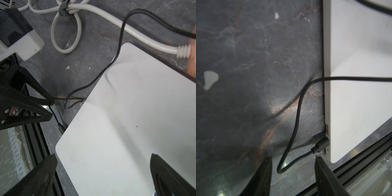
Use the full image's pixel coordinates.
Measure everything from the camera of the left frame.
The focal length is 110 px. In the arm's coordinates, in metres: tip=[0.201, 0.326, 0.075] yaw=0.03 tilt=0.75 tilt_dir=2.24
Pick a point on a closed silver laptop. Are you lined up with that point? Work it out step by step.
Closed silver laptop: at (153, 127)
Where the gripper would land if lowered vertically: (124, 144)
Error right in the picture ≈ 0.035 m
Error up in the picture ≈ 0.023 m
Picture right, in the arm's axes = (cos(yaw), sin(yaw)) = (cos(0.03), sin(0.03)) = (1.000, 0.030)
Picture up, in the arm's axes = (-sin(yaw), cos(yaw)) = (-0.030, 1.000)
Move = error right * picture right + error up * picture up = 0.035 * (1.000, 0.030) + 0.023 * (-0.030, 1.000) = (0.034, 0.024) m
Target = tip + move = (0.201, 0.326) + (0.034, 0.024) = (0.235, 0.350) m
Distance to move = sqrt(0.034^2 + 0.024^2) = 0.042 m
Lined up (within 0.02 m)? 0.042 >= 0.02, so no
